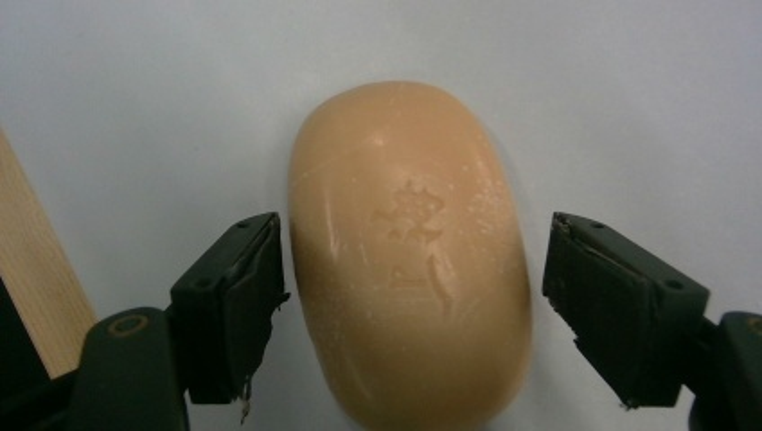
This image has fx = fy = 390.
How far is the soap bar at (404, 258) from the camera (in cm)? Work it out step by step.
True size ≈ 5.0 cm
Endpoints: (298, 276), (519, 239)
Size in the image = √((519 − 298)² + (276 − 239)²) = 224 px
Depth = focal length × true size ÷ size in the image = 390 × 5.0 ÷ 224 = 8.7 cm
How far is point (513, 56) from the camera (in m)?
0.12
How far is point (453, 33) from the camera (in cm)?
12.5
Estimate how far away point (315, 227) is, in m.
0.10
